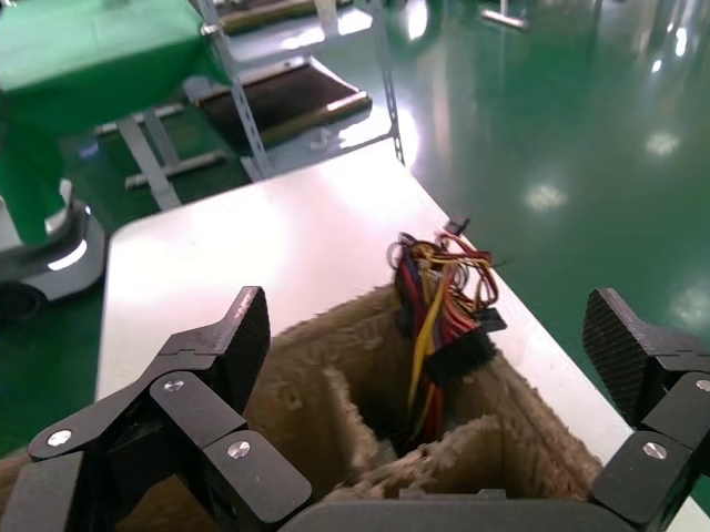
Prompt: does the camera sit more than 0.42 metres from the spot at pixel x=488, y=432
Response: no

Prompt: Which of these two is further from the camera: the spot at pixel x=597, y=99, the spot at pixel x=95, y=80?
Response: the spot at pixel x=597, y=99

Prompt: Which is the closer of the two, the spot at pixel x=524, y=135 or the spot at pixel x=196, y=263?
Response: the spot at pixel x=196, y=263

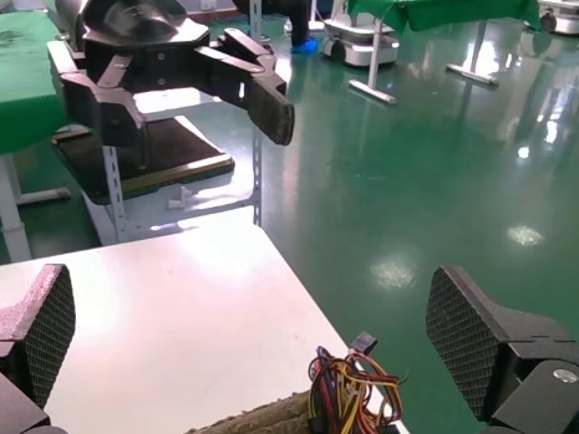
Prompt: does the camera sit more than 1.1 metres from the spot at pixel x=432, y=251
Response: yes

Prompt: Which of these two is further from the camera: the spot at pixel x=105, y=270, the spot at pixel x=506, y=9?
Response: the spot at pixel x=506, y=9

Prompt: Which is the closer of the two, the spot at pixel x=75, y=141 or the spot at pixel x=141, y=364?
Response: the spot at pixel x=141, y=364

